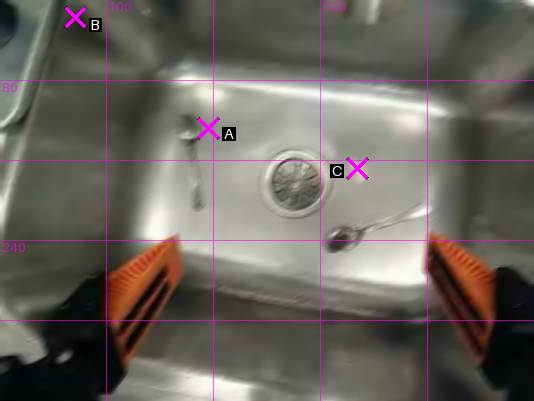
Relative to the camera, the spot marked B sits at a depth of thirty-five centimetres.
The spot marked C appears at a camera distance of forty-nine centimetres.
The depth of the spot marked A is fifty-two centimetres.
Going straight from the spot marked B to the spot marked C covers forty-two centimetres.
